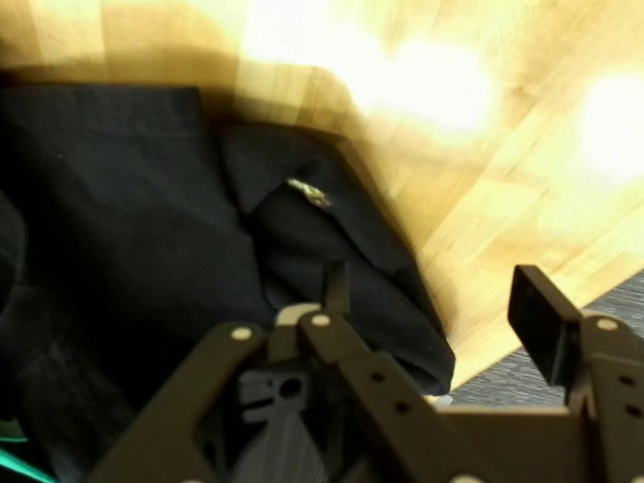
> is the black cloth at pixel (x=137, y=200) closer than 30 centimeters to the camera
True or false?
True
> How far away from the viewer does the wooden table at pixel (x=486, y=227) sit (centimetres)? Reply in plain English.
About 24.4 centimeters.
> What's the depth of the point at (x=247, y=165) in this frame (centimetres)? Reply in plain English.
Estimated at 19.2 centimeters.
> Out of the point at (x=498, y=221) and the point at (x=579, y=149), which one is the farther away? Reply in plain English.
The point at (x=498, y=221) is farther.
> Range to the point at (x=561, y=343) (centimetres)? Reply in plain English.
Maybe 12.9 centimeters.
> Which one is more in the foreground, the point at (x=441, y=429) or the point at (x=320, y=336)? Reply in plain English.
The point at (x=441, y=429) is closer.
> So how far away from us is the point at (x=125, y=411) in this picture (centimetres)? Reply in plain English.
Looks like 20.7 centimeters.
